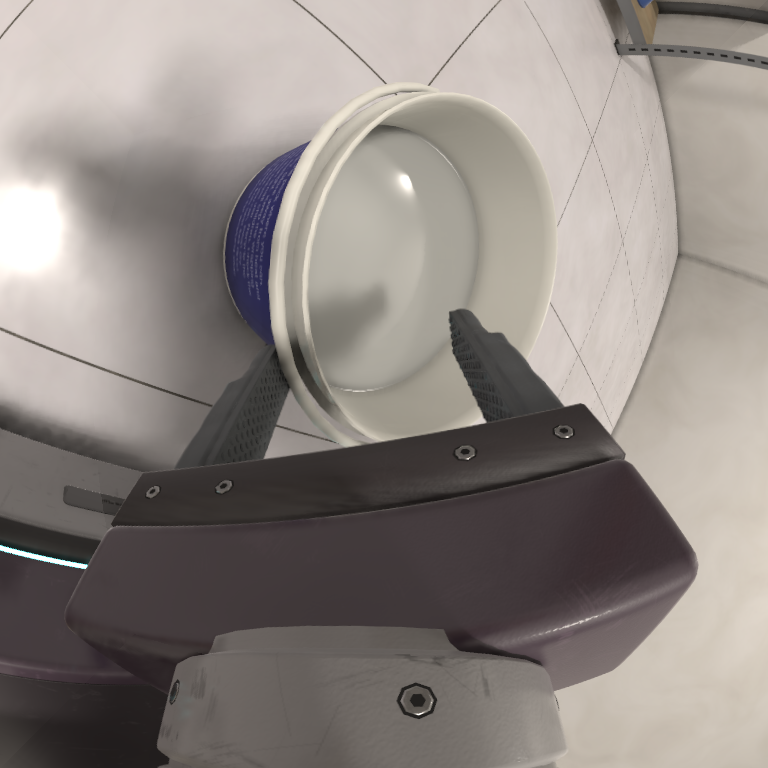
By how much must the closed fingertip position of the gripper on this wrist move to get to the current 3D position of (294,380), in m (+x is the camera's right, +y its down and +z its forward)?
(-0.036, 0.016, -0.005)

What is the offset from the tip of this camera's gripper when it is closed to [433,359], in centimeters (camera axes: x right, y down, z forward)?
(5.9, -0.7, 18.7)

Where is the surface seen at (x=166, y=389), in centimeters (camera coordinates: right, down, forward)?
(-20.8, 0.5, 31.2)

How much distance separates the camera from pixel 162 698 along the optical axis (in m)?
0.128

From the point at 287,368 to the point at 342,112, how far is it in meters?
0.131

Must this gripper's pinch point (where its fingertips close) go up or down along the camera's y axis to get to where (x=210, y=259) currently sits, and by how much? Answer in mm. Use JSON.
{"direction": "up", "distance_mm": 94}

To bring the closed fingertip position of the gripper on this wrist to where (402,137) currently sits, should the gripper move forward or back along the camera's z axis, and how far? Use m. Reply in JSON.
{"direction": "forward", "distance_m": 0.068}

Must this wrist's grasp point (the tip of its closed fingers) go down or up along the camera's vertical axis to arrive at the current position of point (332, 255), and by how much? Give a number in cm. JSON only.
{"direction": "up", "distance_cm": 7.7}

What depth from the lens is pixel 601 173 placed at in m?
0.688

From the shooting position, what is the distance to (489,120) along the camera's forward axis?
0.205 metres

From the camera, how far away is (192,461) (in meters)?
0.100

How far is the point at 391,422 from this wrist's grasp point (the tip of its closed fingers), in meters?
0.109

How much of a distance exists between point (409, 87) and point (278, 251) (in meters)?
0.137

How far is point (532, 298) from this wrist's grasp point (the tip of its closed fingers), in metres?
0.214

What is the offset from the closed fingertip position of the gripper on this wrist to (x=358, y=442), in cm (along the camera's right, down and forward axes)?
(-0.8, 5.6, 5.5)

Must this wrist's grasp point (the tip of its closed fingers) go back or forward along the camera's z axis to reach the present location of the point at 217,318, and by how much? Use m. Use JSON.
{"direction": "forward", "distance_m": 0.136}

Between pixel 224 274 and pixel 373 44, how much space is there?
1.000 ft

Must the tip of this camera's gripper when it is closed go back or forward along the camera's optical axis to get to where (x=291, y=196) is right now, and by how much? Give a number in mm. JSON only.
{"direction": "back", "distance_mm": 41}

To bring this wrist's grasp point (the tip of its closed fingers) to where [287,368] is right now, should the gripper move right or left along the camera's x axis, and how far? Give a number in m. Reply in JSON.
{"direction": "left", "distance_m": 0.038}

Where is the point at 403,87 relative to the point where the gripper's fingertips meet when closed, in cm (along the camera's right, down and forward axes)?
(2.0, -15.6, -1.6)
